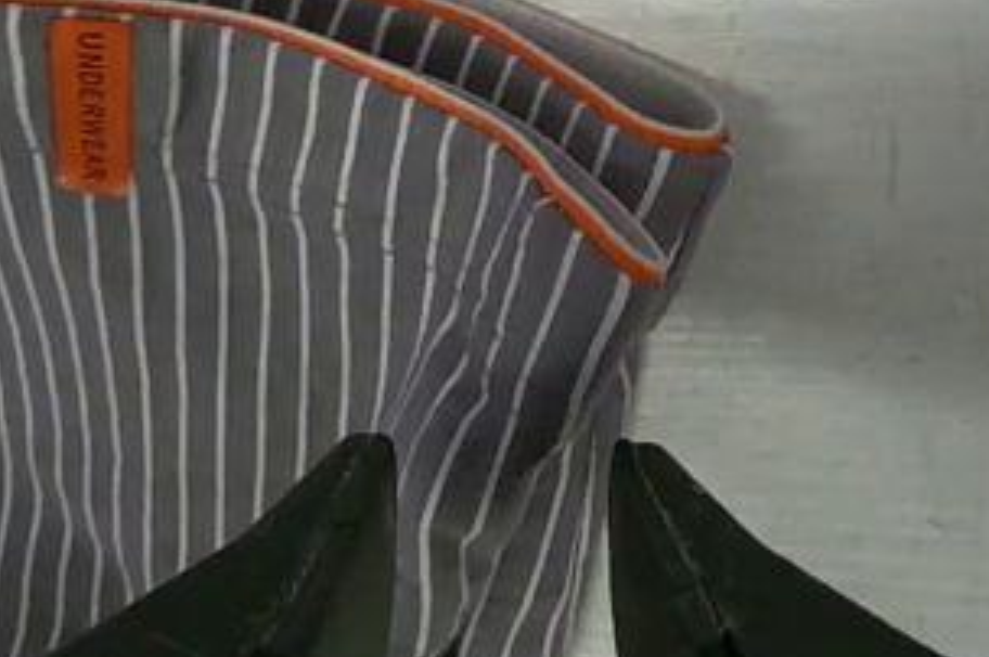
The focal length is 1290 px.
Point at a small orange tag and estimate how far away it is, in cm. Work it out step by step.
Pixel: (89, 102)
Endpoints: (50, 107), (131, 107)
Size in pixels = 131 - 50 = 81 px
Real size ~ 1.1 cm
Depth = focal length * real size / size in pixels = 1290 * 1.1 / 81 = 17.5 cm
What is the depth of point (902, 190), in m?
0.162
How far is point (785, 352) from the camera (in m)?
0.176
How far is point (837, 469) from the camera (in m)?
0.180
